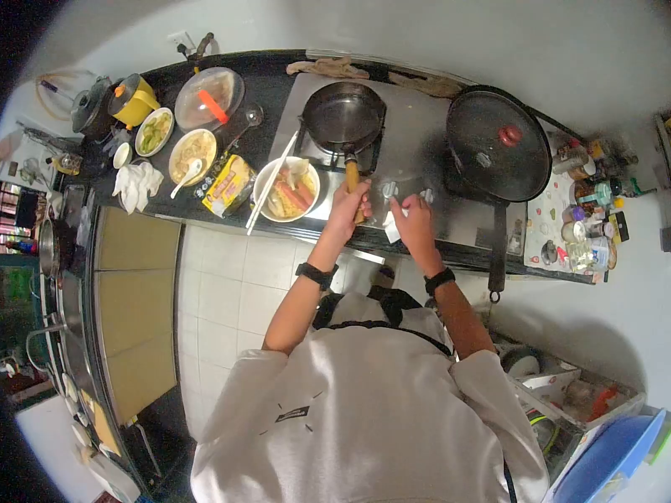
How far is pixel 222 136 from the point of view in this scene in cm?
65.9

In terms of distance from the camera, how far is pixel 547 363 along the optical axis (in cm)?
72.6

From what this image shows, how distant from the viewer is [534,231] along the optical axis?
1.979 feet

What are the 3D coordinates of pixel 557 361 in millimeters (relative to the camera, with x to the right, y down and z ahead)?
(903, 476, 696)

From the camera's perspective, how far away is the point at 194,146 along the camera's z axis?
2.038 feet

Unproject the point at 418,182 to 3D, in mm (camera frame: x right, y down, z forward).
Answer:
(207, -175, 608)

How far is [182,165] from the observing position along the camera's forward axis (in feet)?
2.07

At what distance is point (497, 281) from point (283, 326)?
0.40 m

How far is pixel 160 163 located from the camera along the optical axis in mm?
763

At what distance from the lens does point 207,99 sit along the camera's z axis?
0.57 m

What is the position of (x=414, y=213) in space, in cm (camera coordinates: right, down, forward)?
(16.7, -8.2, 52.4)

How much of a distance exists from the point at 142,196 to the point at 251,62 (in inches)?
20.89

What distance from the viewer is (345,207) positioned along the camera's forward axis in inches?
17.93

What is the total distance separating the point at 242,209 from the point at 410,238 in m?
0.42

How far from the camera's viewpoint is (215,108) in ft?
1.91

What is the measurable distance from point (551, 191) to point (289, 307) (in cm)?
84.7
